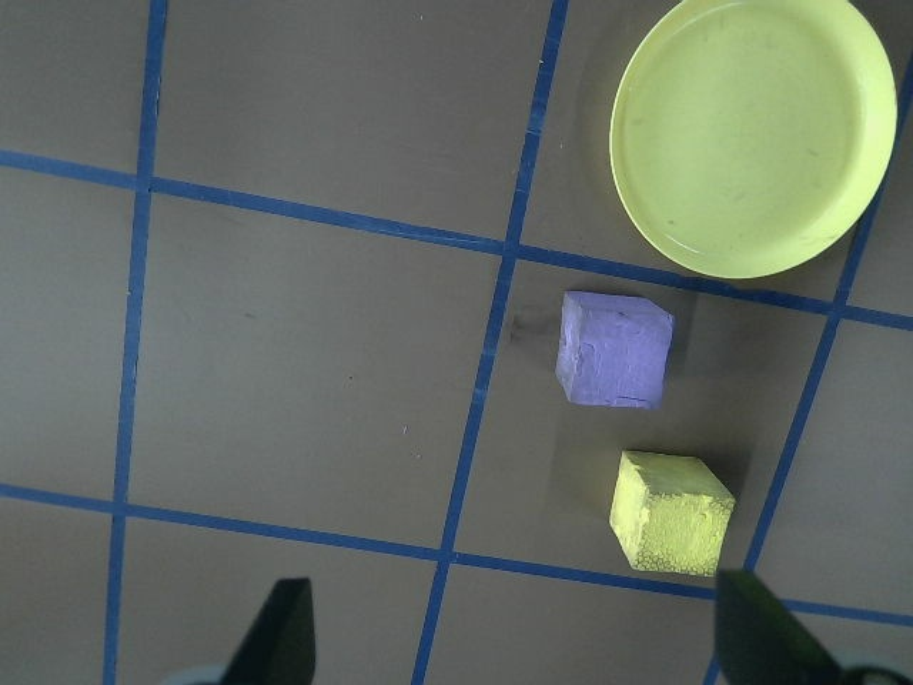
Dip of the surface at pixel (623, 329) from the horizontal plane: 1 degree
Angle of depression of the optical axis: 75 degrees
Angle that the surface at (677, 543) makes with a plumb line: 89 degrees
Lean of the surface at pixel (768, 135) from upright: 89 degrees
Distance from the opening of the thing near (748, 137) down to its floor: 0.6 inches
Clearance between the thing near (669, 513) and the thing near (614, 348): 2.2 inches
